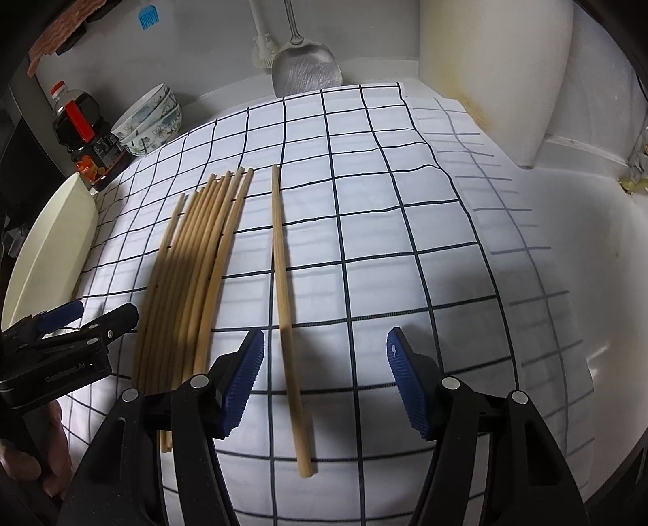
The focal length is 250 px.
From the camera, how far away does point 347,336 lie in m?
0.136

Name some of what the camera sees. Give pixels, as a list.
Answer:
- white cutting board (494, 69)
- white sink basin (583, 259)

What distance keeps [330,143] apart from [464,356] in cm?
22.0

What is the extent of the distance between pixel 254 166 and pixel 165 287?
142 millimetres

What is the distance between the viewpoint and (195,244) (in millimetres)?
182

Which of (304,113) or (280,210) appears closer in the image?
(280,210)

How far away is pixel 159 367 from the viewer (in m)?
0.136

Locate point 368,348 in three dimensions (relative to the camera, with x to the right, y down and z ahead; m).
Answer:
(0.024, 0.040, 0.131)

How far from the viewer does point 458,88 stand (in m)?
0.224

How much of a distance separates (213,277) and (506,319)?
0.642 feet

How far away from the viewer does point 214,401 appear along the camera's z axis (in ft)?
0.228

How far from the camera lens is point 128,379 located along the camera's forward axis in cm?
13.8

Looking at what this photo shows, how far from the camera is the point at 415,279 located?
0.145 metres

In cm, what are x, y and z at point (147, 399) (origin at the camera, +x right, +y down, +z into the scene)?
(-6.4, 4.4, 6.4)

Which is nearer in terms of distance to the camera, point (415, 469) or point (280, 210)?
point (415, 469)

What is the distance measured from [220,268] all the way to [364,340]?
111mm

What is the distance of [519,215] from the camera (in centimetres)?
15.6

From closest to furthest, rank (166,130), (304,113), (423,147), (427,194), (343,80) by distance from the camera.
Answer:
(427,194), (423,147), (304,113), (166,130), (343,80)
